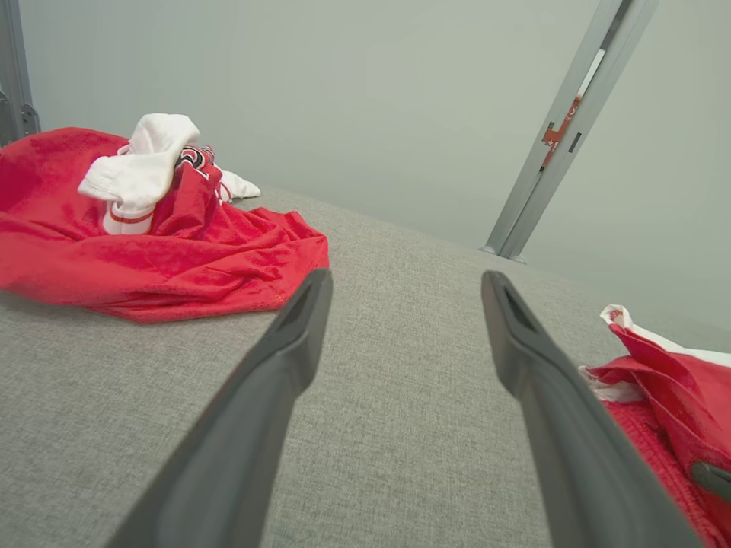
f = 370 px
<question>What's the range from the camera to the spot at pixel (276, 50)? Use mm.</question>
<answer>~632 mm</answer>
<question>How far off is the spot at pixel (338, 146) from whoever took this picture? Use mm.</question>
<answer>~698 mm</answer>
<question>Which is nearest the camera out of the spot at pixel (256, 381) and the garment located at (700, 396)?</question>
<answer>the spot at pixel (256, 381)</answer>
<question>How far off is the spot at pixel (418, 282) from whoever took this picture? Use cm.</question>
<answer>~33.5 cm</answer>
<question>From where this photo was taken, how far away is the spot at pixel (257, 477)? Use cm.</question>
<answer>~6.3 cm</answer>
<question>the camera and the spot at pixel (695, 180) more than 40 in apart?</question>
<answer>nope</answer>
